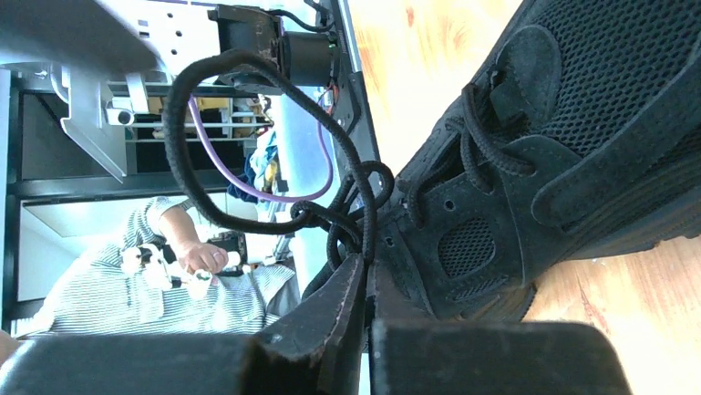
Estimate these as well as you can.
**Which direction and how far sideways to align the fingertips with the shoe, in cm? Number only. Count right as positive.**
6.2

